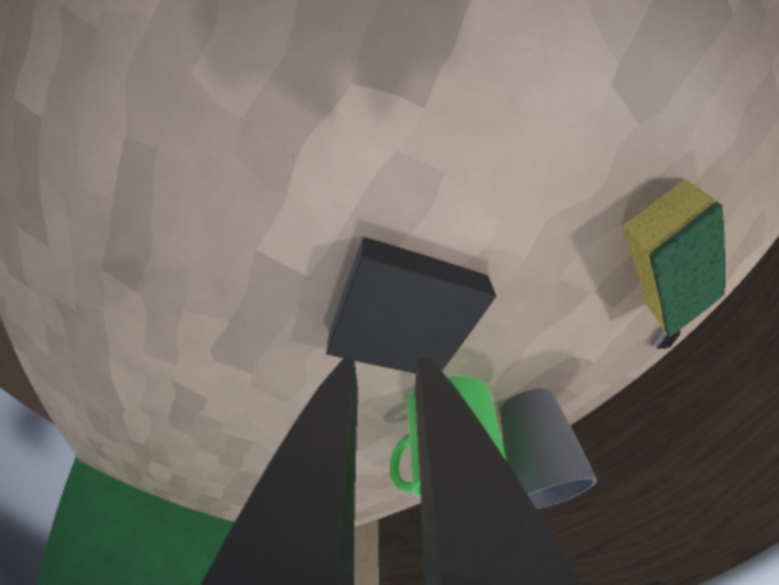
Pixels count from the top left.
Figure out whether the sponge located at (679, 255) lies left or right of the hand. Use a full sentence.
With respect to the fingers, the sponge located at (679, 255) is located on the right.
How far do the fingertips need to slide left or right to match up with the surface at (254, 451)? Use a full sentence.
The off-center distance of the surface at (254, 451) from the gripper centerline is 166 millimetres left.
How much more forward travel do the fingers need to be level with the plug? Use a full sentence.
Only counting the approach direction, the plug is forward of the fingertip plane by 100 millimetres.
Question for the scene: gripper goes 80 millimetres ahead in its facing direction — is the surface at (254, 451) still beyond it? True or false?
True.
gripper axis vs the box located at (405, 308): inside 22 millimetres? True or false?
False.
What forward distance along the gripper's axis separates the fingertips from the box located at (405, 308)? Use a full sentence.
To be level with the box located at (405, 308), the gripper must still advance 86 millimetres.
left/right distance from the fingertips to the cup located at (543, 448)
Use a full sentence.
Measured sideways from the fingers, the position of the cup located at (543, 448) is 128 millimetres right.
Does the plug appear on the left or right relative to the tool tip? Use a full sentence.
Horizontally, the plug is offset from the gripper to the right.
